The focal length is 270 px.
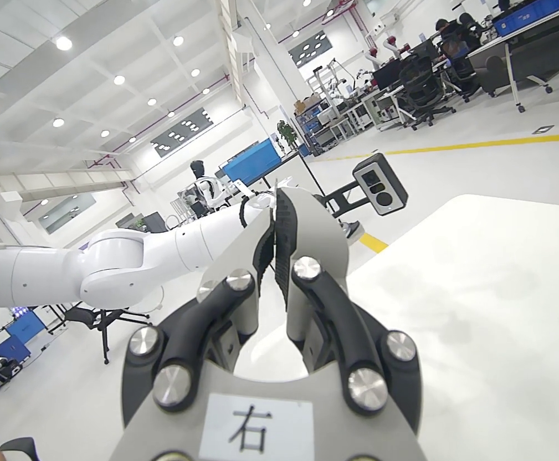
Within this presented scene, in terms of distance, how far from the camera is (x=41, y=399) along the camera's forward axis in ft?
9.481

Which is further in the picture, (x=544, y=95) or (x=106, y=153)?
(x=106, y=153)

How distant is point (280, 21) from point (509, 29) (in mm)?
5187

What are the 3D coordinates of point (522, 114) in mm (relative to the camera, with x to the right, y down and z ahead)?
(2140, -1008, 2244)

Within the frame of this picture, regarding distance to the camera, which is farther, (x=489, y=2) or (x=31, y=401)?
(x=31, y=401)

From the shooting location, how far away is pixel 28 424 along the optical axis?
2.536 m

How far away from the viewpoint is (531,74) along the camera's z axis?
217.1 cm

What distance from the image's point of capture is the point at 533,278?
34.8 centimetres

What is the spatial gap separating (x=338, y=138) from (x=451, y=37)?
287.0 centimetres

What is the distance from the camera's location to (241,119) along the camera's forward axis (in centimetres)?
621.9

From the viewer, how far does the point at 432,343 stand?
0.368 m

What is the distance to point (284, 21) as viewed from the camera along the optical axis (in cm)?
566.9

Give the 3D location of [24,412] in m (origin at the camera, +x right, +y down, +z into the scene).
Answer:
(-2.981, 2.181, 2.804)

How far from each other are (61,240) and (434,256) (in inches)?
286.26

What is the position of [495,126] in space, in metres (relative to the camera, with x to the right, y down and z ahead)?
(1.993, -0.955, 2.389)

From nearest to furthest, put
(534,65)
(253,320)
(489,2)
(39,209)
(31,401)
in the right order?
(253,320) < (534,65) < (489,2) < (31,401) < (39,209)

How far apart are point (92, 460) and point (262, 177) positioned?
7.593 feet

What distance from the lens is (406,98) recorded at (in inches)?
136.55

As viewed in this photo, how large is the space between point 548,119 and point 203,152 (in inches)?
226.95

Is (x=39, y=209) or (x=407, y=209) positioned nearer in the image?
(x=407, y=209)

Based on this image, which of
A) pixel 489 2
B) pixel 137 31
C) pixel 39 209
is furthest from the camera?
pixel 39 209

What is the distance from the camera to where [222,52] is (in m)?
5.510

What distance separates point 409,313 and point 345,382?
0.423m
